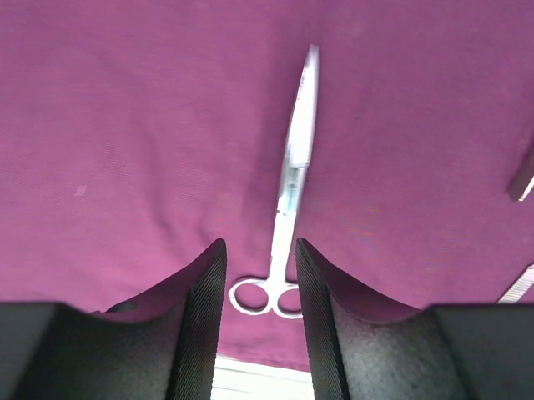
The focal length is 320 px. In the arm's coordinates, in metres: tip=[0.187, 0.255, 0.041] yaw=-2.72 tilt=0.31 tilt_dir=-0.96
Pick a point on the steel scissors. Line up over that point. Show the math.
Steel scissors: at (292, 183)
Where the gripper would land: (263, 215)
Gap right in the picture ≈ 0.014 m
Gap up in the picture ≈ 0.021 m
Picture right, in the arm's axes = (cos(yaw), sin(yaw)) = (cos(-2.72), sin(-2.72)) = (-0.912, -0.409)
Picture up, in the arm's axes = (-sin(yaw), cos(yaw)) = (0.409, -0.912)
Move = gap right × picture right + gap up × picture up = 0.014 × (-0.912, -0.409) + 0.021 × (0.409, -0.912) = (-0.004, -0.025) m
Goal = tip + move = (0.187, 0.255) + (-0.004, -0.025) = (0.183, 0.230) m
Length of the move = √((-0.004)² + (-0.025)²) = 0.025 m
Lined up to begin with (within 0.02 m)? 0.025 ≥ 0.02, so no
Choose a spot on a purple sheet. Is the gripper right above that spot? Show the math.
Purple sheet: at (125, 125)
Where the gripper would land: (263, 215)
Gap right in the picture ≈ -0.062 m
Gap up in the picture ≈ 0.048 m
Picture right, in the arm's axes = (cos(yaw), sin(yaw)) = (cos(-2.72), sin(-2.72)) = (-0.912, -0.409)
Picture up, in the arm's axes = (-sin(yaw), cos(yaw)) = (0.409, -0.912)
Move = gap right × picture right + gap up × picture up = -0.062 × (-0.912, -0.409) + 0.048 × (0.409, -0.912) = (0.076, -0.018) m
Goal = tip + move = (0.187, 0.255) + (0.076, -0.018) = (0.263, 0.237) m
Length of the move = √(0.076² + (-0.018)²) = 0.078 m
Lined up (within 0.02 m)? 0.078 ≥ 0.02, so no
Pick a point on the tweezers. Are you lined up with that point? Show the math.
Tweezers: at (521, 179)
Where the gripper would land: (263, 215)
Gap right in the picture ≈ 0.118 m
Gap up in the picture ≈ 0.026 m
Picture right, in the arm's axes = (cos(yaw), sin(yaw)) = (cos(-2.72), sin(-2.72)) = (-0.912, -0.409)
Picture up, in the arm's axes = (-sin(yaw), cos(yaw)) = (0.409, -0.912)
Move = gap right × picture right + gap up × picture up = 0.118 × (-0.912, -0.409) + 0.026 × (0.409, -0.912) = (-0.097, -0.072) m
Goal = tip + move = (0.187, 0.255) + (-0.097, -0.072) = (0.090, 0.183) m
Length of the move = √((-0.097)² + (-0.072)²) = 0.121 m
Lined up (within 0.02 m)? 0.121 ≥ 0.02, so no
